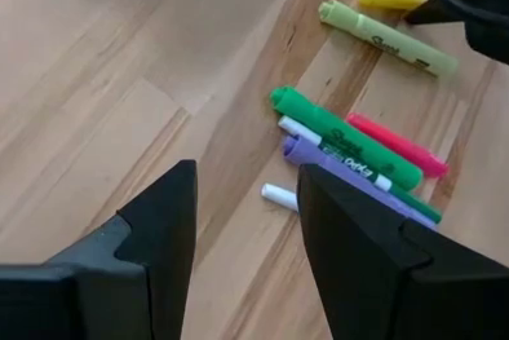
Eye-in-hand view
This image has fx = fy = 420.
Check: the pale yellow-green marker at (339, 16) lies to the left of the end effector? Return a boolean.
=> False
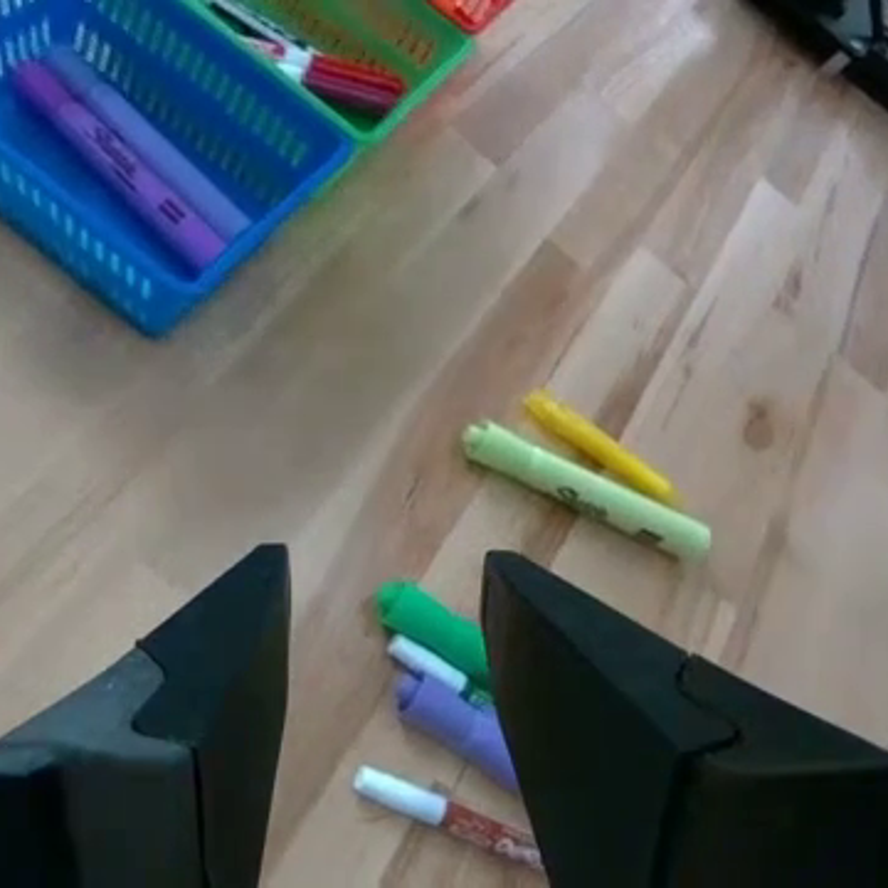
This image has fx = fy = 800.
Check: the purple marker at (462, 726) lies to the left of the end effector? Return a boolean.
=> False
